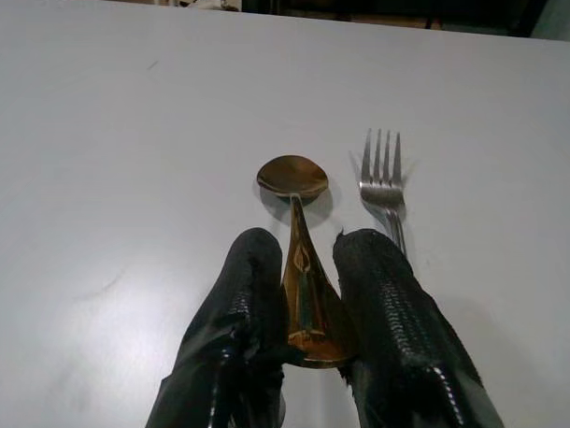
How far does the camera sit from the surface at (437, 180)? I need it in meters.
0.230
How far are the surface at (475, 269) and the surface at (334, 216) from each other? I need it in meters.
0.075
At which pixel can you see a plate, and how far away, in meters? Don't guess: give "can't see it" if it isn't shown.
can't see it
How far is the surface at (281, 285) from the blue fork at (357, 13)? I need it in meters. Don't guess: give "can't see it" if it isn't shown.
can't see it
Where in the image do you see the silver fork, and how far from the camera (in meters)? Don't guess: give "can't see it" if it isn't shown.
(383, 181), 0.229 metres
